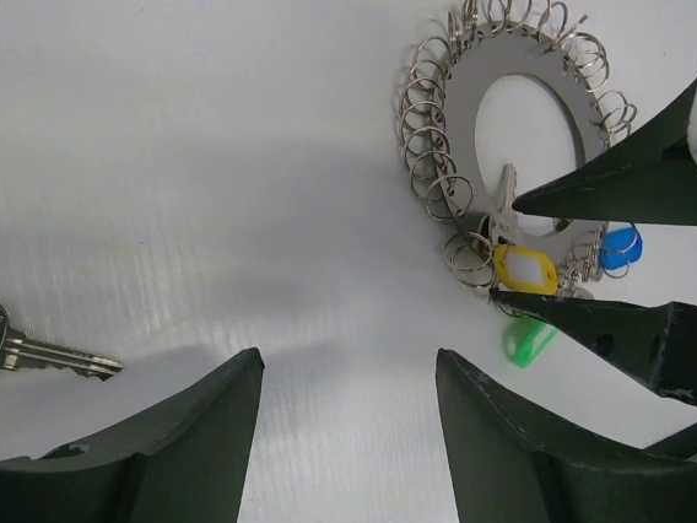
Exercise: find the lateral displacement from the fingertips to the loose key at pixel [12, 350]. left: 4 in
